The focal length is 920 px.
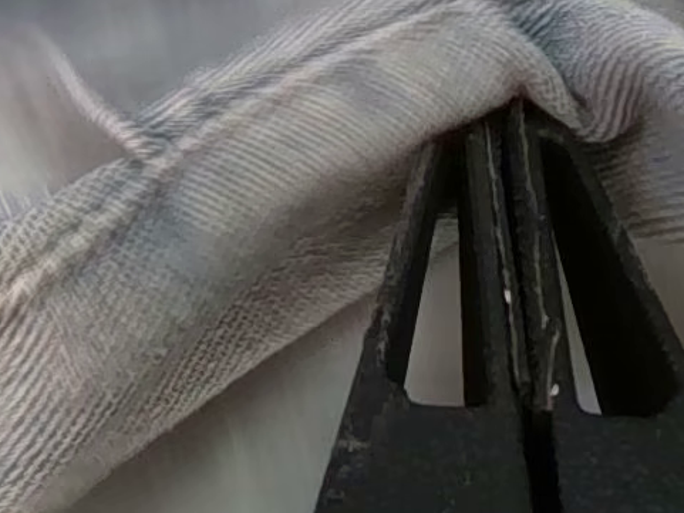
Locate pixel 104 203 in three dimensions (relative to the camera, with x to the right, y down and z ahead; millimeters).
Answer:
(-40, -9, 160)

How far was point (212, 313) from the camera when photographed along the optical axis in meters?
0.15

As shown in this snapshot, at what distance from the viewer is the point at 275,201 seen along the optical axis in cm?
14.8

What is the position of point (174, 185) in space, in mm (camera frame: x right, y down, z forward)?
(-28, -12, 155)

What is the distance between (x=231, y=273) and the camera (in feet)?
0.49

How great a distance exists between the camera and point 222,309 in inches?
5.88

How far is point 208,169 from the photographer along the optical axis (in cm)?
15.3

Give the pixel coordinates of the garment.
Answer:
(211,185)

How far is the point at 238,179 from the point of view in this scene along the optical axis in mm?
150

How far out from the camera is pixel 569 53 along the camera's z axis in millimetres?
133

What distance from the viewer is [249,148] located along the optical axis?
150 millimetres
